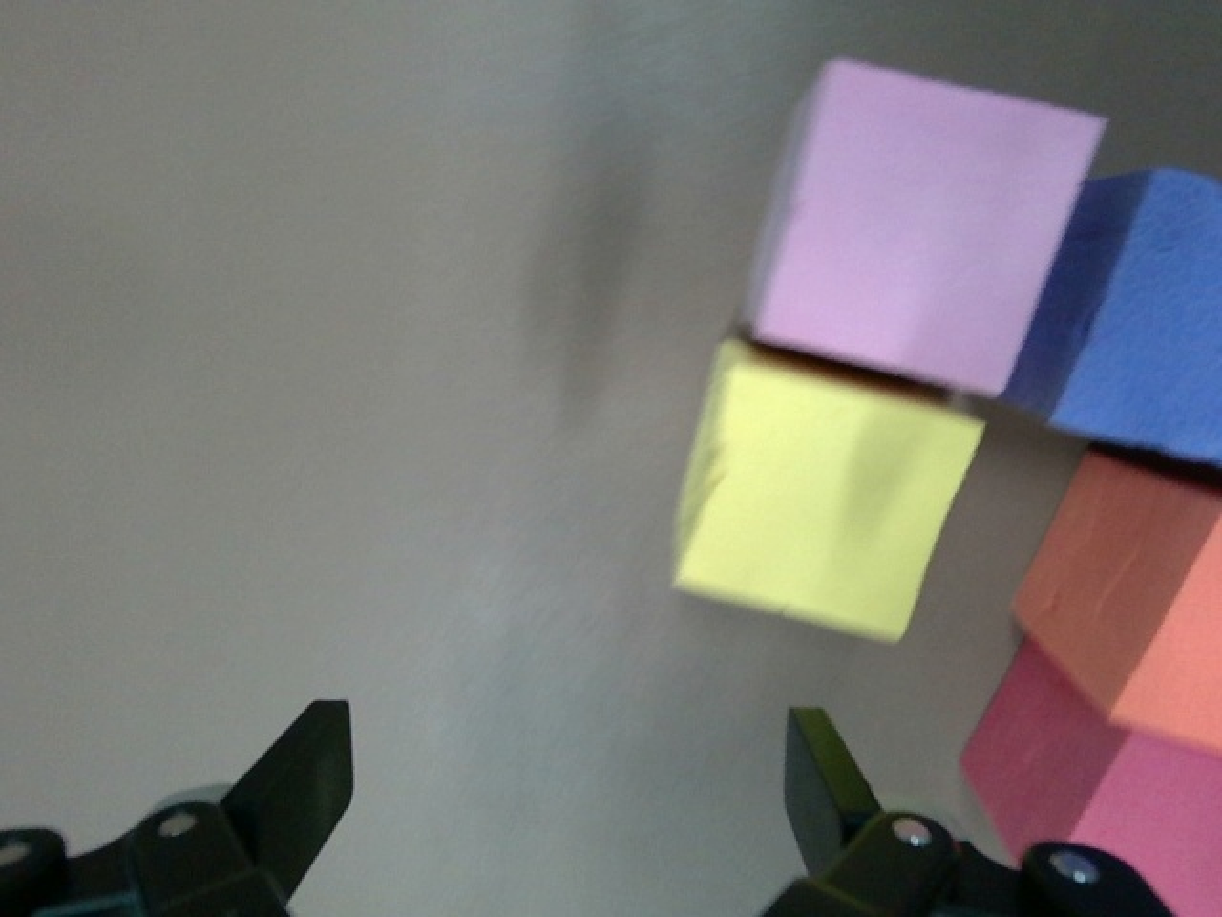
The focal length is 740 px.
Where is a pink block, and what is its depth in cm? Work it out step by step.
Position in the image: (930, 199)
Edges: (890, 372), (959, 86)
Size in the image = sqrt((959 - 890)^2 + (372 - 86)^2) = 294 px
Real size: about 6.3 cm
Depth = focal length * real size / size in the image = 740 * 6.3 / 294 = 15.9 cm
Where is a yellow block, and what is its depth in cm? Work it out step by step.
Position in the image: (825, 472)
Edges: (790, 616), (855, 373)
Size in the image = sqrt((855 - 790)^2 + (616 - 373)^2) = 252 px
Real size: about 6.5 cm
Depth = focal length * real size / size in the image = 740 * 6.5 / 252 = 19.1 cm
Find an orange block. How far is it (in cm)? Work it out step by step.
Position in the image: (1117, 600)
Edges: (1118, 459), (1118, 723)
Size in the image = 723 - 459 = 264 px
Real size: about 7.5 cm
Depth = focal length * real size / size in the image = 740 * 7.5 / 264 = 21.0 cm
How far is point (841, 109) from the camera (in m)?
0.161
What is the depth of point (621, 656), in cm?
26.8
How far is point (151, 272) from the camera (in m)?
0.246
